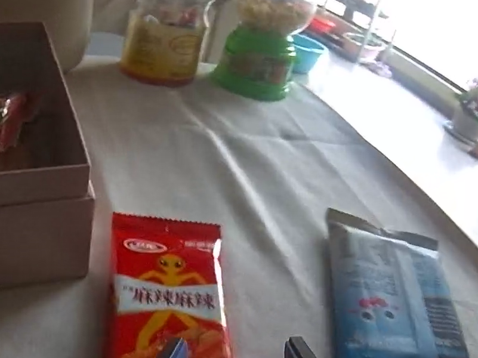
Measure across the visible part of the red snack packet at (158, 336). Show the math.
Real size ≈ 5.6 cm
Endpoints: (107, 344), (227, 327)
Size in the image = √((227 - 107)² + (344 - 327)²) = 121 px
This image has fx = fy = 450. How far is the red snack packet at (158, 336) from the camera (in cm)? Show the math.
Distance = focal length · real size / size in the image = 450 · 5.6 / 121 = 20.8 cm
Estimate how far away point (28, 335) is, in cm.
18.3
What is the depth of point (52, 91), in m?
0.25
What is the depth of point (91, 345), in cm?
19.0
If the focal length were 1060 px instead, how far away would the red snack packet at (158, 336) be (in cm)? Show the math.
Distance = focal length · real size / size in the image = 1060 · 5.6 / 121 = 49.1 cm
